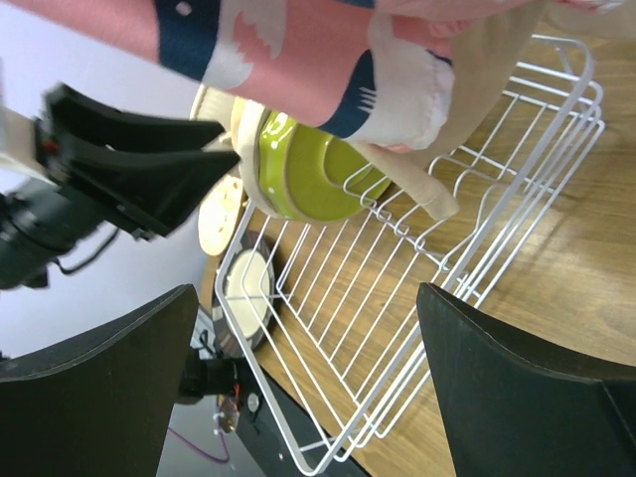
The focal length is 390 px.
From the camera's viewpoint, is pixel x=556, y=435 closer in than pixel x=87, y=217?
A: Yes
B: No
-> A
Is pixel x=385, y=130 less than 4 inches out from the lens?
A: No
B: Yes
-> A
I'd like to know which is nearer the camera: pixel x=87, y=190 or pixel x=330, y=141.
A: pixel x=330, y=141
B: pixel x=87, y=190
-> B
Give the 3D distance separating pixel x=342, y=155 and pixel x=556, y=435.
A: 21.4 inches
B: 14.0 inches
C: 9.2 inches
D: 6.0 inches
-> B
